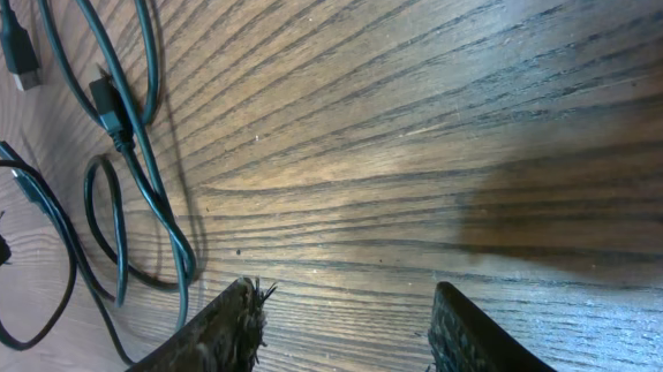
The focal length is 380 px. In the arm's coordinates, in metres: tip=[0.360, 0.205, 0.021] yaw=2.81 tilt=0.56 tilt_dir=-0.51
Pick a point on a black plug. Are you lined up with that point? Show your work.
Black plug: pixel (22, 62)
Where the gripper would land: (401, 244)
Offset right in the picture ≈ -0.252 m
Offset up in the picture ≈ 0.047 m
Picture right, in the arm's axes = (cos(yaw), sin(yaw)) = (cos(2.81), sin(2.81)) = (-0.946, 0.326)
Picture up, in the arm's axes = (-sin(yaw), cos(yaw)) = (-0.326, -0.946)
Move = offset right * picture right + offset up * picture up = -0.252 * (-0.946, 0.326) + 0.047 * (-0.326, -0.946) = (0.223, -0.127) m
Goal = tip + move = (0.360, 0.205) + (0.223, -0.127) = (0.583, 0.078) m
Length of the move = sqrt(0.223^2 + (-0.127)^2) = 0.257 m
Lined up (within 0.02 m)? 0.257 >= 0.02, so no
